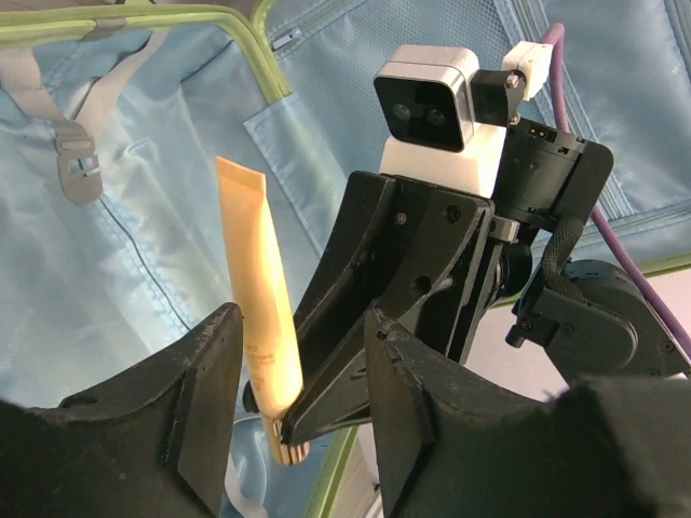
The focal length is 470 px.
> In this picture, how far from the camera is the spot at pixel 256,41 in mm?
503
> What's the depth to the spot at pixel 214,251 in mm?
499
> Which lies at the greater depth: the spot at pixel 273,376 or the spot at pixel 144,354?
spot at pixel 144,354
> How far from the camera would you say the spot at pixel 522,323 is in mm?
269
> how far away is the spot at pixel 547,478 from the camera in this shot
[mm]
45
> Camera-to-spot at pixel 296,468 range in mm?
429
